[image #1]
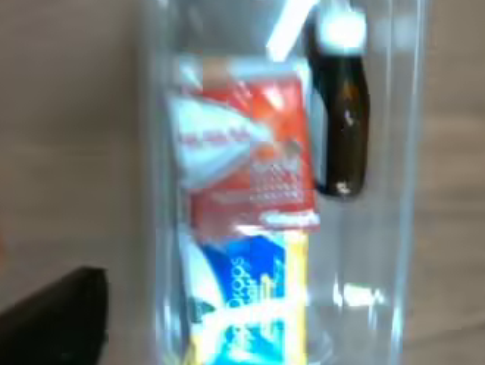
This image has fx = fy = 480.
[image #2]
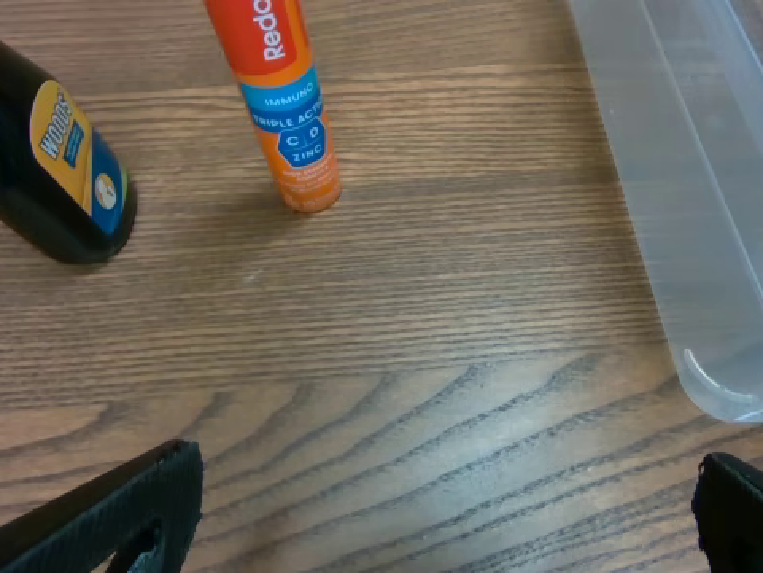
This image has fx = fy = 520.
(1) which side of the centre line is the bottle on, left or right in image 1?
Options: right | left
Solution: right
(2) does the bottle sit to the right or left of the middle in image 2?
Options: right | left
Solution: left
